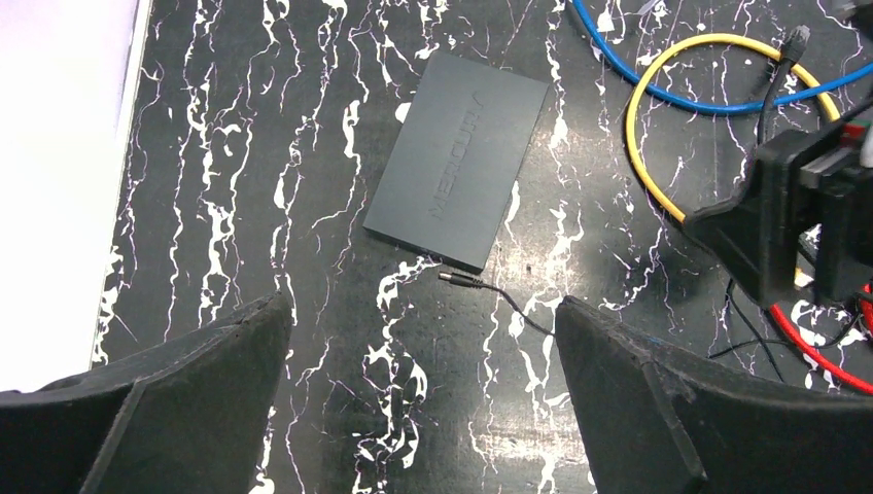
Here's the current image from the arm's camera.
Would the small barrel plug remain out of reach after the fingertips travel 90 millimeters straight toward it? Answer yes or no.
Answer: Yes.
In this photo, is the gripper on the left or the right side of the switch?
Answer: Left.
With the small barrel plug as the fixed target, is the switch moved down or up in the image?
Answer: Down.
